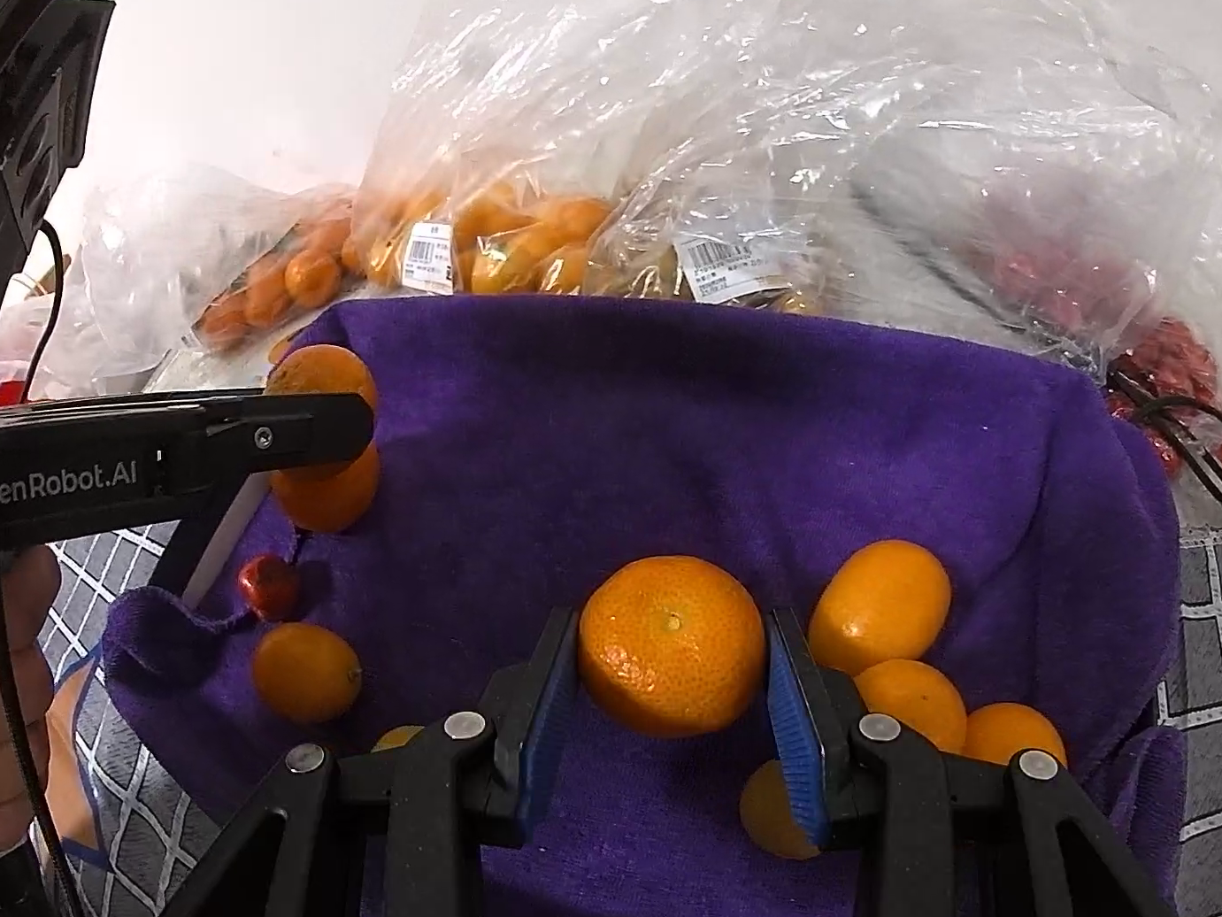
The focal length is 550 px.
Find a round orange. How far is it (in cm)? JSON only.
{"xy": [669, 635], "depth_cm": 10.2}
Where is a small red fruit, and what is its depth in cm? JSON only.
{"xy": [265, 579], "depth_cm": 14.6}
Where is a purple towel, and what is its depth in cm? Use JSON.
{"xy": [556, 443], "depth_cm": 18.9}
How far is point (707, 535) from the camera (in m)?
0.163
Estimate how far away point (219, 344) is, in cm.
27.1
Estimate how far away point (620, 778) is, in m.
0.124
